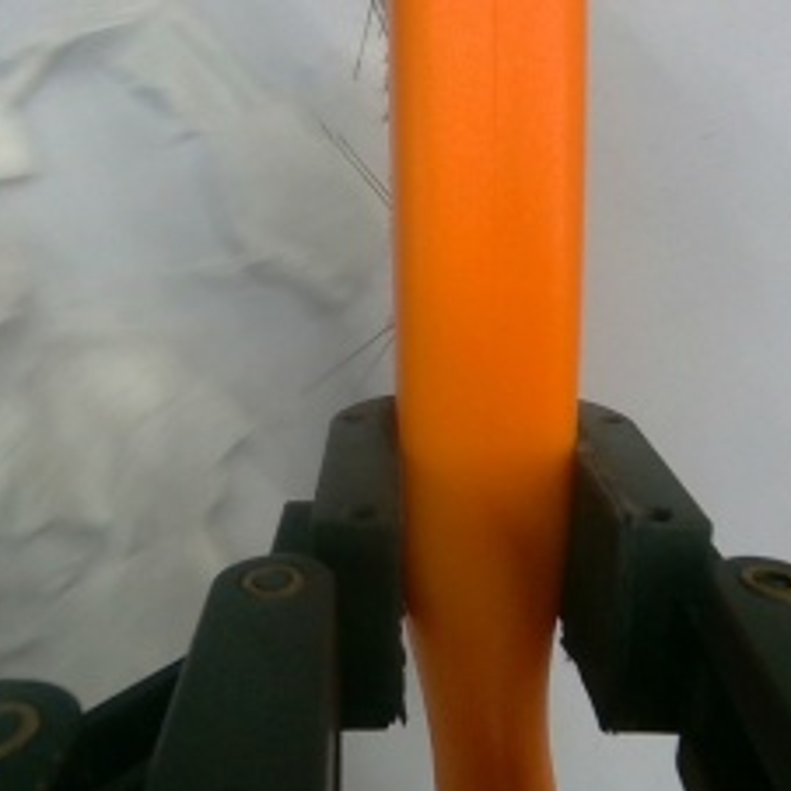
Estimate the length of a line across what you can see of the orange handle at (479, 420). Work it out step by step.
True size ≈ 2.1 cm
Edges: (400, 420), (575, 420)
Apparent size = 575 - 400 = 175 px
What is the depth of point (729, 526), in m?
0.201
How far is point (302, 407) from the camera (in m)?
0.192
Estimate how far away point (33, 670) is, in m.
0.180
